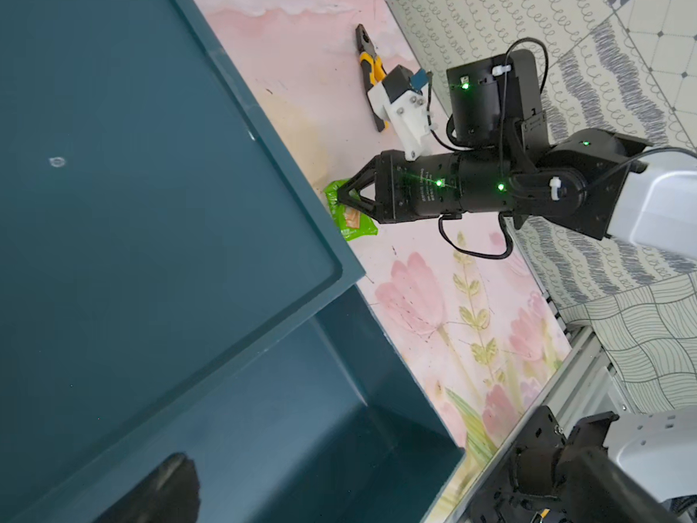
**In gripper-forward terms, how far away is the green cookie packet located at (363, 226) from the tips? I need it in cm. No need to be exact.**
38 centimetres

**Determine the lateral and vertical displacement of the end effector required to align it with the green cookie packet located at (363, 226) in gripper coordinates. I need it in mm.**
26 millimetres to the left / 104 millimetres down

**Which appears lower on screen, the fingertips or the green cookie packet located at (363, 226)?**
the fingertips

